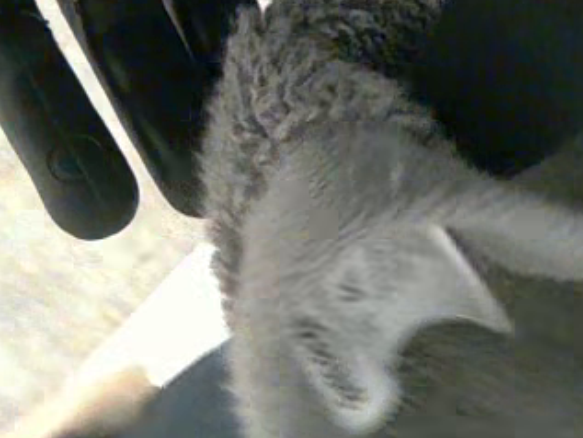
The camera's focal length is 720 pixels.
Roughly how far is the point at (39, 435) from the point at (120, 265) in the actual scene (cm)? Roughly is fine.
Roughly 30cm in a straight line.
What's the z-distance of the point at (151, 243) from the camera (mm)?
Roughly 634mm from the viewpoint.
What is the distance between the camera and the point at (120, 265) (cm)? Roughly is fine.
Roughly 63cm from the viewpoint.
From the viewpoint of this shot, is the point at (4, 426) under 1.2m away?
yes
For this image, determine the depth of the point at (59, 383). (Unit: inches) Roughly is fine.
25in or so.
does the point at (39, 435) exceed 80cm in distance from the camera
no
